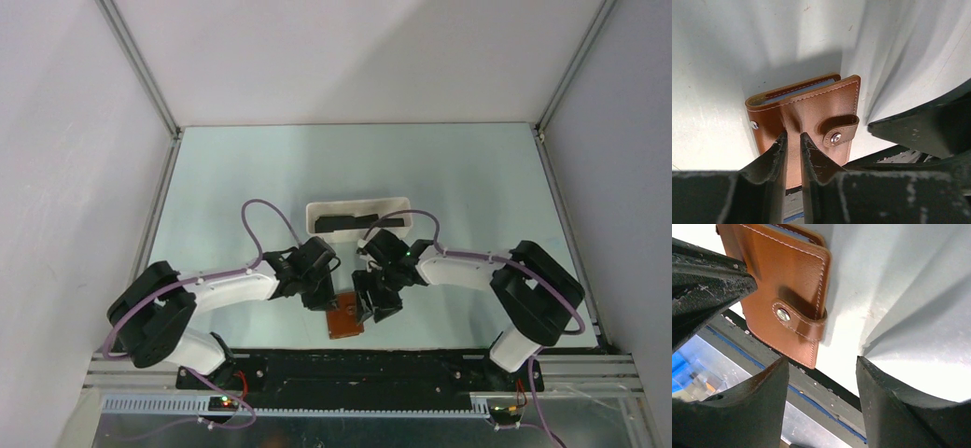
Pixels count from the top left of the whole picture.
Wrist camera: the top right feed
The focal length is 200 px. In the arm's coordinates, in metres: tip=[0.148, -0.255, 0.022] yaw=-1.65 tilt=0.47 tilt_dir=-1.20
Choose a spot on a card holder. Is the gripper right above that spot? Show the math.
Card holder: at (816, 109)
Where the gripper would land: (790, 132)
Offset right in the image ≈ 0.020 m
Offset up in the image ≈ 0.018 m
Image right, in the arm's axes = (cos(yaw), sin(yaw)) = (cos(-1.65), sin(-1.65)) = (-0.079, -0.997)
Image up, in the arm's axes = (-sin(yaw), cos(yaw)) = (0.997, -0.079)
Move = offset right * image right + offset up * image up = 0.020 * (-0.079, -0.997) + 0.018 * (0.997, -0.079) = (0.016, -0.021) m
Target = tip + move = (0.148, -0.255) + (0.016, -0.021) = (0.164, -0.276) m
Distance to move = sqrt(0.016^2 + (-0.021)^2) = 0.026 m
Lined up (within 0.02 m)? 0.026 >= 0.02, so no
